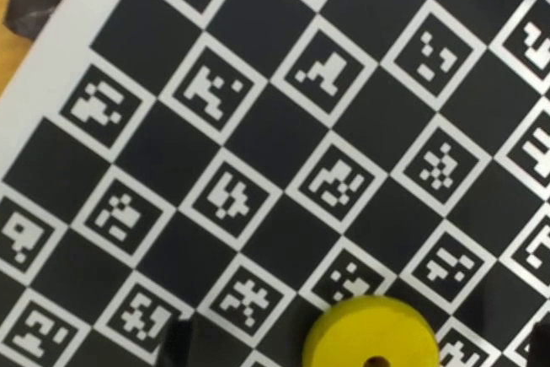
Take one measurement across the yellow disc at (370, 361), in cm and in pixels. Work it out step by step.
Physical size ~ 3.6 cm
Opposite edges: (303, 361), (438, 361)
Apparent size = 438 - 303 = 135 px
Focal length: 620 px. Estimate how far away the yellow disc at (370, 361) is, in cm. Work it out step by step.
Depth = focal length * physical size / apparent size = 620 * 3.6 / 135 = 16.5 cm
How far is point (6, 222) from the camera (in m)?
0.158
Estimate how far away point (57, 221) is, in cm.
15.9
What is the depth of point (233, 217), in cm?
16.3
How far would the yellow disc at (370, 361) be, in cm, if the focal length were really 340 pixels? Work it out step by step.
Depth = focal length * physical size / apparent size = 340 * 3.6 / 135 = 9.1 cm
